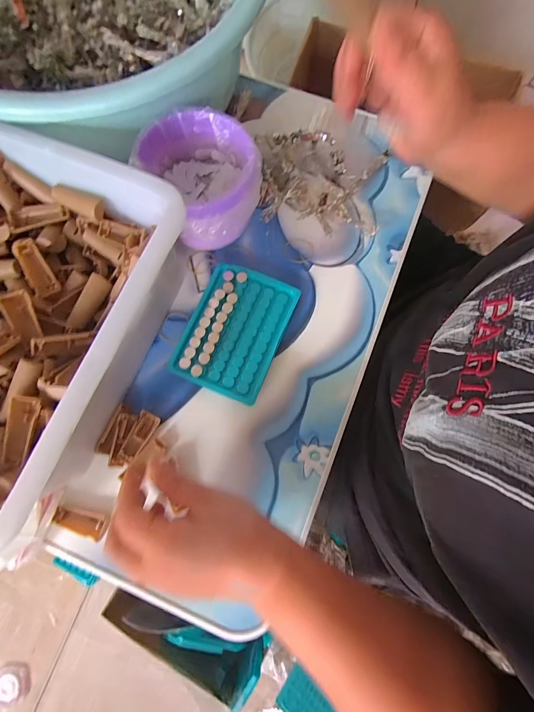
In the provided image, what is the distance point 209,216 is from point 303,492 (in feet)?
0.884

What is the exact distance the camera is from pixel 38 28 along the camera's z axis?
0.323 m

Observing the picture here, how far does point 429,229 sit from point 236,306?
0.355 meters

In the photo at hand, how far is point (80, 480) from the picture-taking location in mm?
305

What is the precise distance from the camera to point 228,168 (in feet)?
1.071

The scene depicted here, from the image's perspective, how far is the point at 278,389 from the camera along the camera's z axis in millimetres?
324

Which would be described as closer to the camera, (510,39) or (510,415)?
(510,415)

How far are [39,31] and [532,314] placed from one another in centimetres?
51.3

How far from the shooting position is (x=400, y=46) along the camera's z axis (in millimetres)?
204

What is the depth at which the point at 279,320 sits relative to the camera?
0.334 meters

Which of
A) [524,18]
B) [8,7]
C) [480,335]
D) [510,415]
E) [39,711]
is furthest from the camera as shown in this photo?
[524,18]

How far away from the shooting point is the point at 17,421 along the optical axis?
23.5 centimetres

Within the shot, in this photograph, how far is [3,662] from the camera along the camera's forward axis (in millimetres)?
704

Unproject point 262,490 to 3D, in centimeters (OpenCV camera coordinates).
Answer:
(-0.4, 12.6, 29.9)

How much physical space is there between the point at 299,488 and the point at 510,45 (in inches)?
55.86

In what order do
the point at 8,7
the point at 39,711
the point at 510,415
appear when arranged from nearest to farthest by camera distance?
the point at 510,415 < the point at 8,7 < the point at 39,711

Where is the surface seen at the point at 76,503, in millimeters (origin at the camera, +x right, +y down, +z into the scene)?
(-178, 138, 298)

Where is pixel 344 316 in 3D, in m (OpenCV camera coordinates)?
(0.083, -0.042, 0.339)

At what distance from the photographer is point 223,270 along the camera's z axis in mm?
343

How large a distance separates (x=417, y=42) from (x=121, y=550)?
38.5 centimetres

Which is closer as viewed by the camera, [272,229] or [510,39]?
[272,229]

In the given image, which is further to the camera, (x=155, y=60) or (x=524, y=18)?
(x=524, y=18)

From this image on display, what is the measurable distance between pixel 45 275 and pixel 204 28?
0.308 meters
